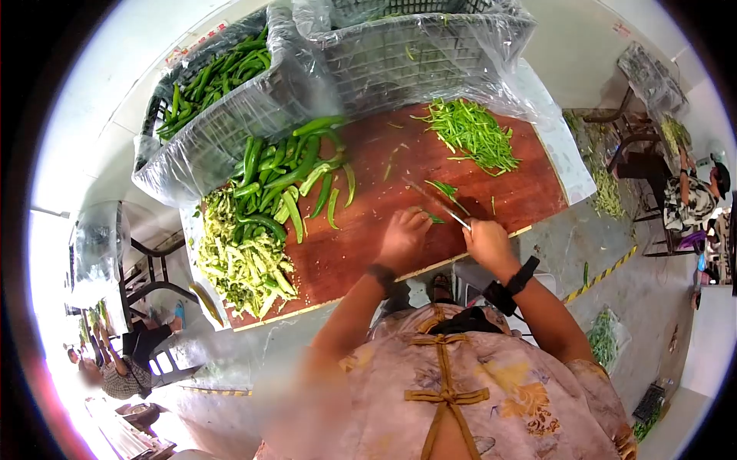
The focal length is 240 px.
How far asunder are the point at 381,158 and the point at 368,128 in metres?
0.096

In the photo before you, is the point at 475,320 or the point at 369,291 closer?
the point at 475,320

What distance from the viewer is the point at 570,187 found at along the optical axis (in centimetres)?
52.8

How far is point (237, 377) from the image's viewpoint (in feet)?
3.716

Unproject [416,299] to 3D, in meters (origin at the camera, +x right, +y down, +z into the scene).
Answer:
(0.141, 0.291, 1.193)

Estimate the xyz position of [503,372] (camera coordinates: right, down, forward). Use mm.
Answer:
(117, 132, 195)

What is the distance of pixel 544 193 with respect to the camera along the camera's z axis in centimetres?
52.4

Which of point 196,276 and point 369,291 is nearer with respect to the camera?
point 369,291

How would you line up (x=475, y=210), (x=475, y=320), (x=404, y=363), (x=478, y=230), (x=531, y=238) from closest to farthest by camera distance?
(x=404, y=363)
(x=475, y=320)
(x=478, y=230)
(x=475, y=210)
(x=531, y=238)

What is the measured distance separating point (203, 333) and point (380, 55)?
5.838 feet

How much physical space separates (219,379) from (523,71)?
90.06 inches

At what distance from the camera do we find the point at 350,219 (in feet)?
1.705

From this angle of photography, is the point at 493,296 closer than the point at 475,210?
Yes

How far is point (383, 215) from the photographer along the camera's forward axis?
524mm

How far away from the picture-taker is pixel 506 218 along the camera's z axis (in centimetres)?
51.6

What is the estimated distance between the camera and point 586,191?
1.686ft

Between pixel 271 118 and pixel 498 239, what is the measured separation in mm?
502

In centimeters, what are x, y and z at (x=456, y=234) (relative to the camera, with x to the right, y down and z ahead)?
(15.2, -2.1, 52.0)

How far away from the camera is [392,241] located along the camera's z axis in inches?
18.06

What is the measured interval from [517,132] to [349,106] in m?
0.457

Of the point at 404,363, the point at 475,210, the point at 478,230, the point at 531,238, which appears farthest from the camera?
the point at 531,238

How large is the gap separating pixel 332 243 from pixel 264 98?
0.341m

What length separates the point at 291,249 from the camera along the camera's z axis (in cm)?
51.2
